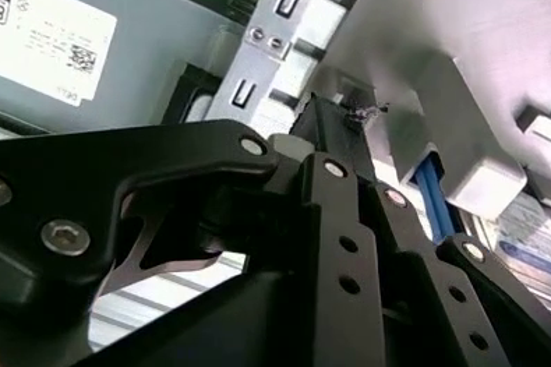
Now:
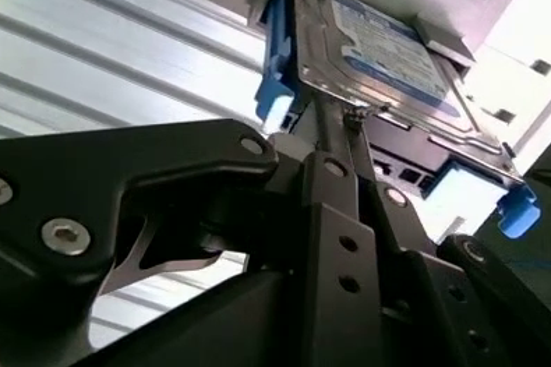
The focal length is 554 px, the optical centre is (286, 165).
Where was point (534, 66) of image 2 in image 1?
out of view
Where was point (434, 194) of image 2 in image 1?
out of view
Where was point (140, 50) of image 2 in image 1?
hidden
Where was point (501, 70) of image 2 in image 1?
out of view
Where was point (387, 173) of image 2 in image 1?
hidden
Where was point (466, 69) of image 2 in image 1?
out of view
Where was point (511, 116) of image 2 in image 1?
out of view
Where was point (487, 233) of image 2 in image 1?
hidden
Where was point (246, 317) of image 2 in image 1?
on the gripper
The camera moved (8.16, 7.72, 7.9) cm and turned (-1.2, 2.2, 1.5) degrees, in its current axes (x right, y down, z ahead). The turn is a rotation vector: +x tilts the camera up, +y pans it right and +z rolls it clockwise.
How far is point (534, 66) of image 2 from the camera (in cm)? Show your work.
Same point in image 1: out of view, so can't triangulate
Estimated depth ≈ 35.7 cm
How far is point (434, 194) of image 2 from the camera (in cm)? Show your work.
Same point in image 1: out of view, so can't triangulate
Estimated depth ≈ 21.4 cm
